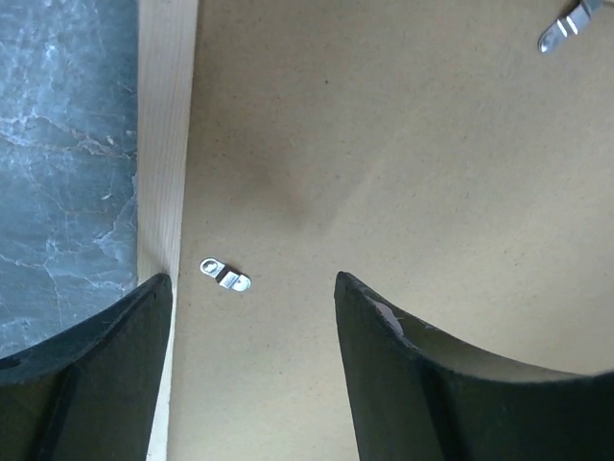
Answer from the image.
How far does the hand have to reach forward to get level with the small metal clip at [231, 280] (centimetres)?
Something like 1.4 centimetres.

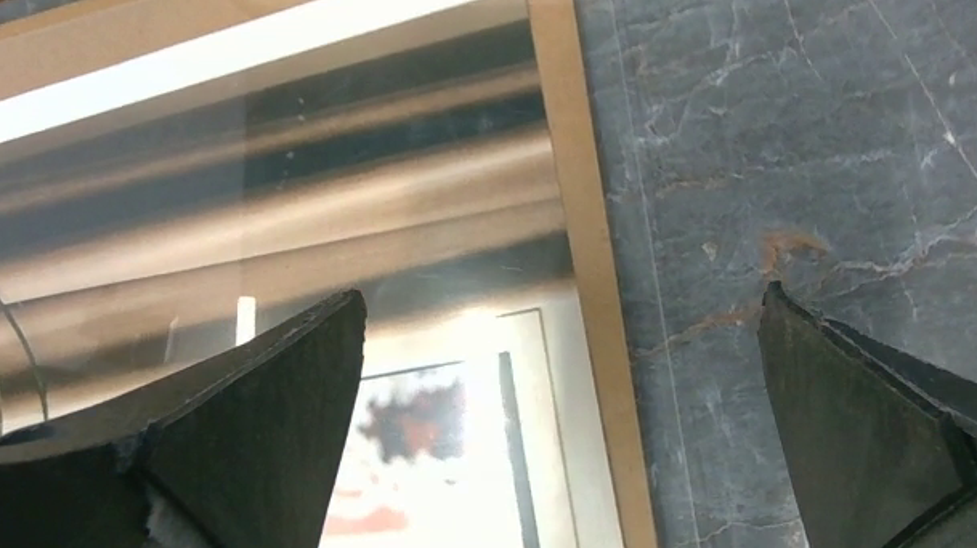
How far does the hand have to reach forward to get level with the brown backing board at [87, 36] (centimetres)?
Something like 14.2 centimetres.

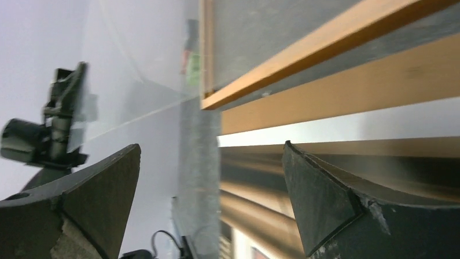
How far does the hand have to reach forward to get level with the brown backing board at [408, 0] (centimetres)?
Something like 3.2 centimetres.

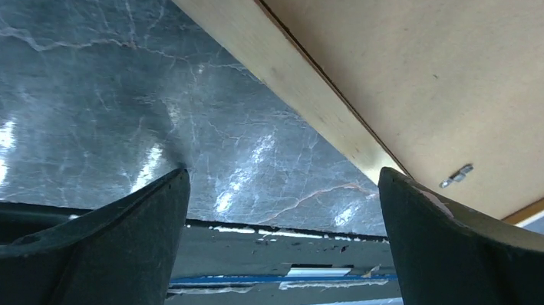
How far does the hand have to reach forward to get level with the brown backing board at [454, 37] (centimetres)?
Something like 3.2 centimetres.

